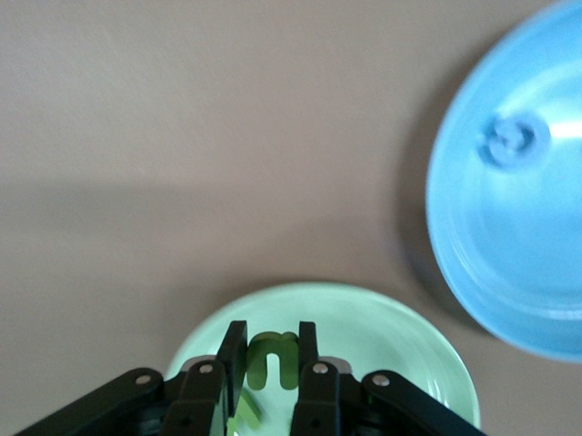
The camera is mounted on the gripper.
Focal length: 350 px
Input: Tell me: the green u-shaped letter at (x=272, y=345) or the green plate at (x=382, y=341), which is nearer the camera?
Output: The green u-shaped letter, it seems.
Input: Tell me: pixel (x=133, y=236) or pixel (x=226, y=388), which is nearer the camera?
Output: Pixel (x=226, y=388), it seems.
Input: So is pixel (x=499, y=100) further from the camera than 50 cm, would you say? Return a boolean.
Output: False
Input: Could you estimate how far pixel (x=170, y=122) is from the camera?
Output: Roughly 21.1 cm.
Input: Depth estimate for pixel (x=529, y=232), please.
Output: Its depth is about 21.1 cm.
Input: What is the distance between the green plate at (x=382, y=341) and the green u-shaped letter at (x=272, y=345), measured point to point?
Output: About 10.7 cm apart.
